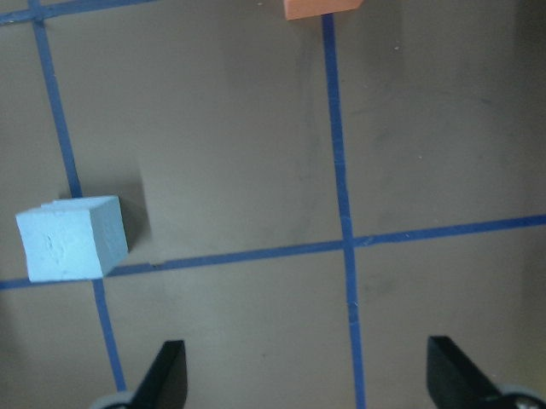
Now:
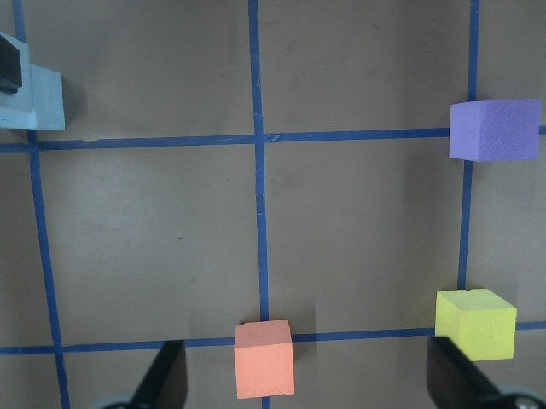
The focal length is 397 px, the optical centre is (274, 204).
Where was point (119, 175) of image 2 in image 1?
[193, 295]
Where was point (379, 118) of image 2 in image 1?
[491, 208]
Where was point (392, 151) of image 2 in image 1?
[508, 243]
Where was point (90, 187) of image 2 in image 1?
[162, 311]
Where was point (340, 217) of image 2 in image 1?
[447, 320]
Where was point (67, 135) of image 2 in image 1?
[132, 260]
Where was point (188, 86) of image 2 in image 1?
[263, 194]
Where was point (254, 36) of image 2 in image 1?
[337, 129]
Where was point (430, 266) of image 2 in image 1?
out of view
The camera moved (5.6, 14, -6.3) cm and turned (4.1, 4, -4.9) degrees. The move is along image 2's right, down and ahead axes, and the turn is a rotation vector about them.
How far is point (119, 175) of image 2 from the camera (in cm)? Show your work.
Match in image 1: (193, 295)
Lens distortion: small
Corrected for the turn = (193, 295) rotated by (-4.1, -4, 4.9) degrees = (153, 319)
Parallax in y = 319 - 175 = 144 px
Pixels from centre = 319 - 204 = 115 px
Depth = (focal length * move down - pixels from centre * move ahead) / parallax = (397 * 14 - 115 * (-6.3)) / 144 = (5558 - (-724.5)) / 144 = 6282.5 / 144 = 43.6 cm
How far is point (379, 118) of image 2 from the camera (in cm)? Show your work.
Match in image 1: (491, 208)
Lens distortion: small
Corrected for the turn = (491, 208) rotated by (-4.1, -4, 4.9) degrees = (455, 253)
Parallax in y = 253 - 118 = 135 px
Pixels from centre = 253 - 204 = 49 px
Depth = (focal length * move down - pixels from centre * move ahead) / parallax = (397 * 14 - 49 * (-6.3)) / 135 = (5558 - (-308.7)) / 135 = 5866.7 / 135 = 43.5 cm
